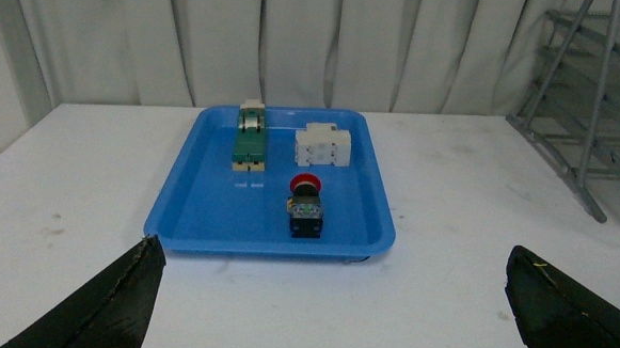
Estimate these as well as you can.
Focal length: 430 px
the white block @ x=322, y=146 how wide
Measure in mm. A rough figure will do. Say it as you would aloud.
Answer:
seventy-five millimetres
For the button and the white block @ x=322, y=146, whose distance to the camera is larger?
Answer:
the white block
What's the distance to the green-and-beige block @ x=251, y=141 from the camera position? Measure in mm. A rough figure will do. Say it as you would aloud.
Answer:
six hundred four millimetres
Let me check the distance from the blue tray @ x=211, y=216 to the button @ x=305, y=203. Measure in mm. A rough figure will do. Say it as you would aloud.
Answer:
one hundred seventeen millimetres
